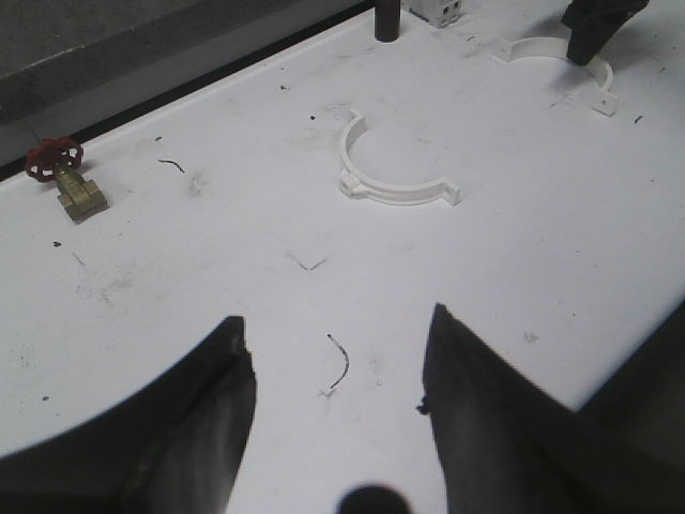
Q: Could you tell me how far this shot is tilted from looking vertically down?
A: 36°.
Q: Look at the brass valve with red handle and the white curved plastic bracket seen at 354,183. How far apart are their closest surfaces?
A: 21 cm.
